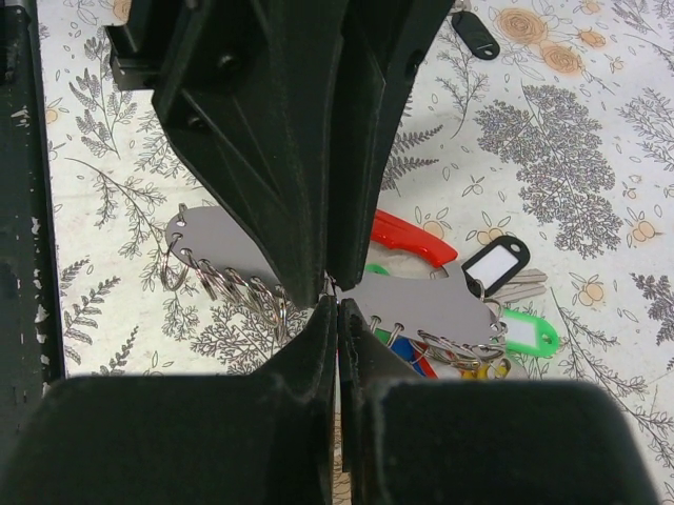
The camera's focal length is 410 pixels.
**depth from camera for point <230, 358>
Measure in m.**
0.195 m

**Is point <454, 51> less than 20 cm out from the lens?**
nope

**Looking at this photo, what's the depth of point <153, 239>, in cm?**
21.6 cm

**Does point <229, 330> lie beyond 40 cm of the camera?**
nope

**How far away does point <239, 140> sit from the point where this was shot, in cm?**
12.3 cm

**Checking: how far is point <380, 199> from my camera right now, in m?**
0.238 m

